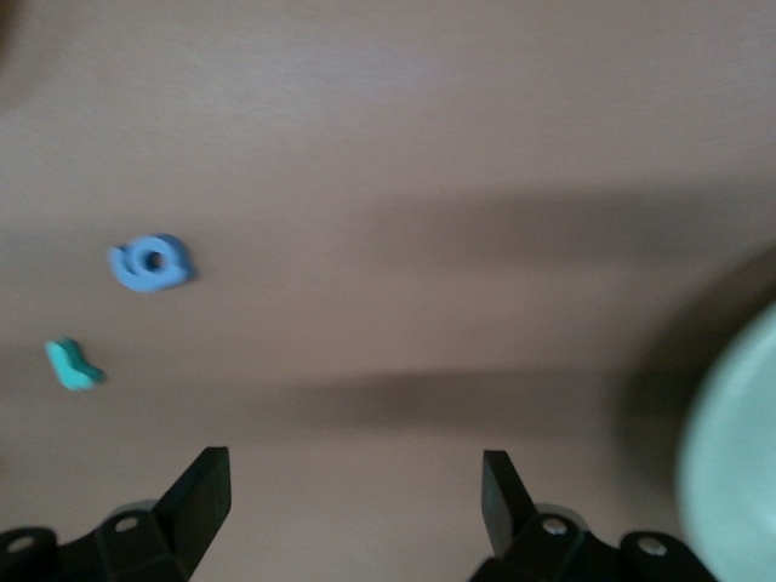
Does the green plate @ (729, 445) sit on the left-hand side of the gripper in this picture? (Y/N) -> N.
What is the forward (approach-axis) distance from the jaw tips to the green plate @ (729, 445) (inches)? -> Along where the gripper points, the separation between its tips and the green plate @ (729, 445) is 1.3 in.
